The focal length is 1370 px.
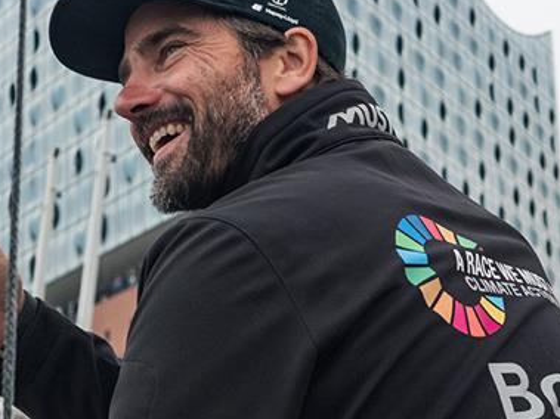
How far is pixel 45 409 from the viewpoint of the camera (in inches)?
88.0

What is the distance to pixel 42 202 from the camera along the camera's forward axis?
3848 centimetres

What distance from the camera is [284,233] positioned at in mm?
1521

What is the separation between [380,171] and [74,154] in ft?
121

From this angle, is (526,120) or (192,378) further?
(526,120)

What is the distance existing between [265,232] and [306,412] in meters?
0.20

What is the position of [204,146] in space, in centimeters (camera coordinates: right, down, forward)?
(-11, -9, 202)

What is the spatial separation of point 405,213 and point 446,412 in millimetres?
270

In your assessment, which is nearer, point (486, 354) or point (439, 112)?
point (486, 354)

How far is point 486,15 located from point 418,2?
632cm

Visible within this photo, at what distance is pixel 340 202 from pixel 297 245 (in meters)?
0.11

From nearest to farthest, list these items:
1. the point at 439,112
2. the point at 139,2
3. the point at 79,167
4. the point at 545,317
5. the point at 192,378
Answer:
the point at 192,378 < the point at 545,317 < the point at 139,2 < the point at 79,167 < the point at 439,112

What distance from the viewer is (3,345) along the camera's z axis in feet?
7.35

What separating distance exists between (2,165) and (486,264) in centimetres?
4078

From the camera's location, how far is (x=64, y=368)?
2250 mm

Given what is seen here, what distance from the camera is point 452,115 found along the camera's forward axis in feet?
155

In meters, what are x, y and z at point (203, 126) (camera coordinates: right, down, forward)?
(-0.11, -0.12, 2.03)

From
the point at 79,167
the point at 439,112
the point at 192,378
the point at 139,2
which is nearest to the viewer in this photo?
the point at 192,378

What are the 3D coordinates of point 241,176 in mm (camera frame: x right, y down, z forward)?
(-55, -47, 1964)

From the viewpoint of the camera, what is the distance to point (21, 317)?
2216 millimetres

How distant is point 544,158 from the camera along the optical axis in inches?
2161

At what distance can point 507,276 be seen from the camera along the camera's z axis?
1725 mm
